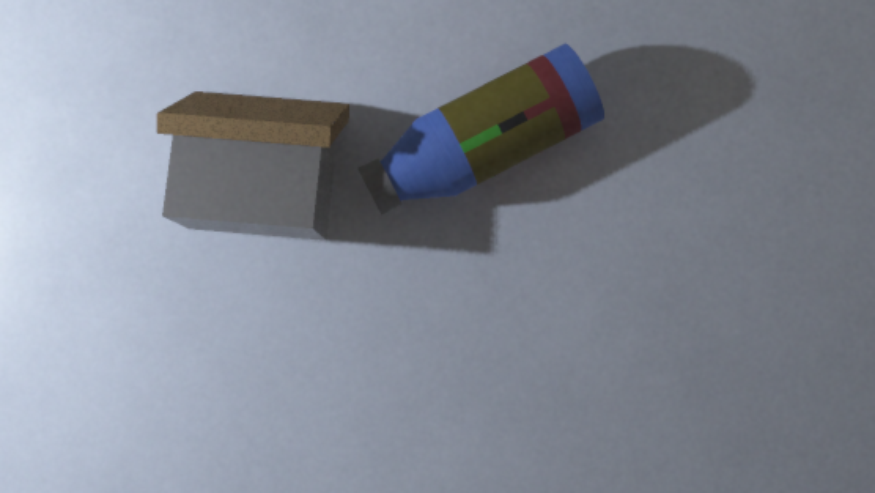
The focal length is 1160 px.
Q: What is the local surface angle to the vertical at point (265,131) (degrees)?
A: 68 degrees.
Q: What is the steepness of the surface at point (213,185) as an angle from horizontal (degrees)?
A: 0 degrees.
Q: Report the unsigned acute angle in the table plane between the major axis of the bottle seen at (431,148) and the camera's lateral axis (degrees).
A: 27 degrees.
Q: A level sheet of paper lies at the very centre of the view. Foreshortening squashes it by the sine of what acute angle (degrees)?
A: 84 degrees.
